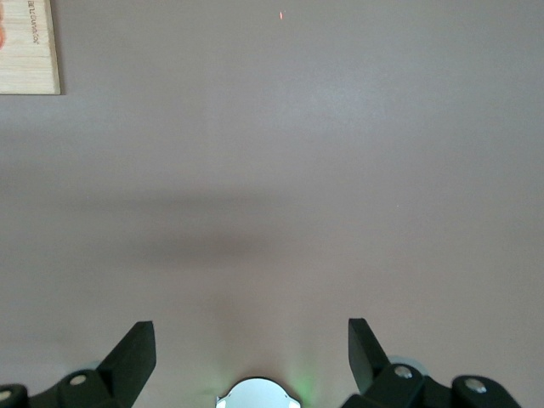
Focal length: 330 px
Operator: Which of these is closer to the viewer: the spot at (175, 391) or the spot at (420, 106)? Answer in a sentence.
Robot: From the camera's viewpoint, the closer of the spot at (175, 391) and the spot at (420, 106) is the spot at (420, 106).
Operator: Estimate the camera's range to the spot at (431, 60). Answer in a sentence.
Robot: The distance from the camera to the spot at (431, 60) is 58.6 centimeters.
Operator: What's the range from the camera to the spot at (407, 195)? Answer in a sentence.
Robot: The distance from the camera to the spot at (407, 195) is 63.5 centimeters.
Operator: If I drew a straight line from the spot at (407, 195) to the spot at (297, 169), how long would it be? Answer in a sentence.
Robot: The distance from the spot at (407, 195) to the spot at (297, 169) is 22.0 centimeters.
